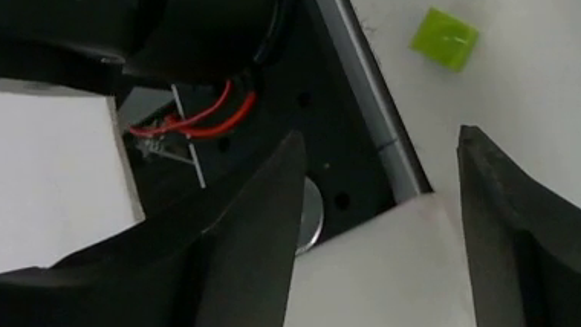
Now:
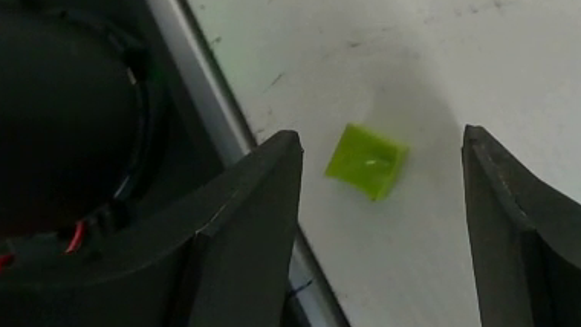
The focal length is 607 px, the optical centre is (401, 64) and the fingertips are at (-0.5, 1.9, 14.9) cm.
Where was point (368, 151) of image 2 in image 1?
[445, 29]
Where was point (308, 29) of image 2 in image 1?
out of view
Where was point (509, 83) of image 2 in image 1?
out of view
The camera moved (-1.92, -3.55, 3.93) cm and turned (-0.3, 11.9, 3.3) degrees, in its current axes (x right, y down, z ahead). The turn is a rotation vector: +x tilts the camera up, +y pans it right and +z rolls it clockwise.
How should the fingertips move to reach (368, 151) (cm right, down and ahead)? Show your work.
In image 1: (445, 29)
Lens distortion: small
With the camera's turn undone = (445, 29) rotated by (0.3, -11.9, -3.3) degrees = (316, 27)
Disparity in y = 27 - 151 = -124 px
Pixels from centre = 27 - 64 = -37 px
Depth = (focal length * move down - pixels from centre * move ahead) / disparity = (607 * (-3.55) - (-37) * 3.93) / (-124) = (-2154.85 - (-145.41)) / (-124) = -2009.44 / (-124) = 16.2 cm
Right of the camera = (x - centre x) * depth / focal length = (368 - 401) * 16.2 / 607 = -0.9 cm
Down from the camera = (y - centre y) * depth / focal length = (151 - 64) * 16.2 / 607 = 2.3 cm
Offset = (right, down, depth) - fingertips = (-0.9, 2.3, 16.2) - (-0.5, 1.9, 14.9) = (-0.4, 0.4, 1.3) cm
Between the fingers? maybe
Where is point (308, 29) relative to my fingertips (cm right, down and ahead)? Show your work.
In image 1: out of view, so can't triangulate
Depth by eye ≈ 18.0 cm
Right of the camera = (x - centre x) * depth / focal length = (308 - 401) * 18.0 / 607 = -2.8 cm
Down from the camera = (y - centre y) * depth / focal length = (29 - 64) * 18.0 / 607 = -1.0 cm
Offset = (right, down, depth) - fingertips = (-2.8, -1.0, 18.0) - (-0.5, 1.9, 14.9) = (-2.3, -2.9, 3.1) cm
Between the fingers? no
